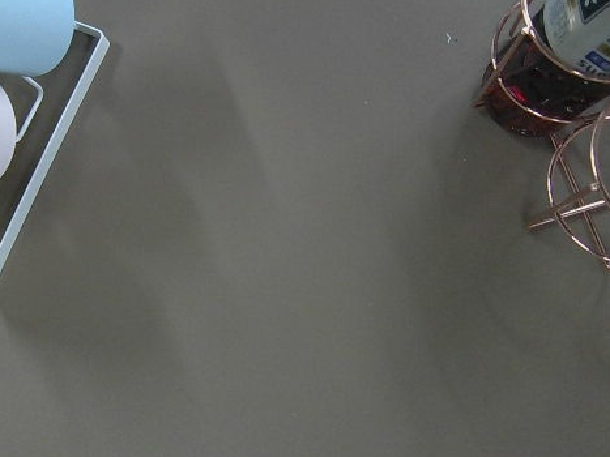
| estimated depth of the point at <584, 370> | 395 mm |
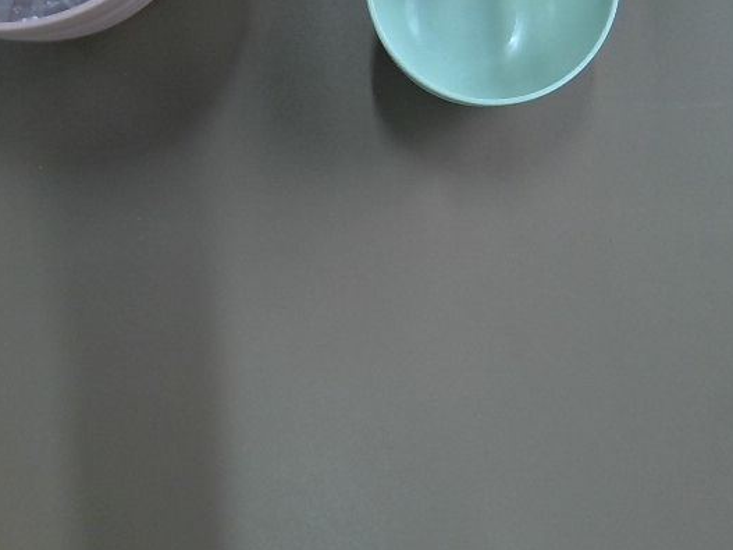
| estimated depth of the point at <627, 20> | 399 mm |
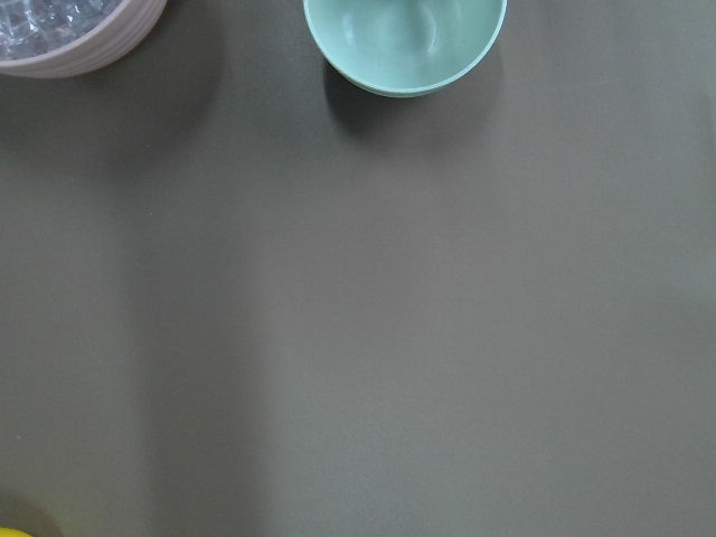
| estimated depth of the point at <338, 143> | 398 mm |
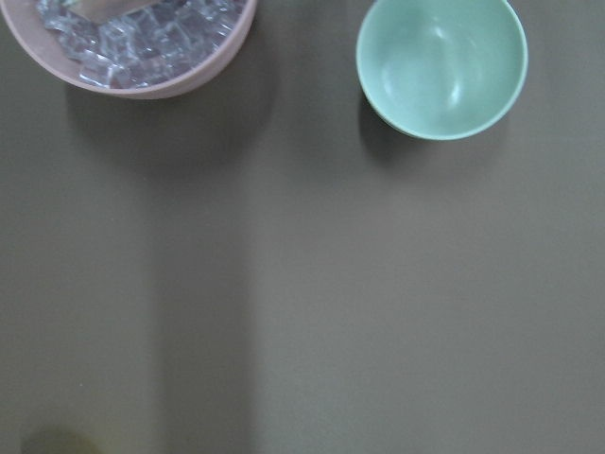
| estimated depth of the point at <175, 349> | 406 mm |
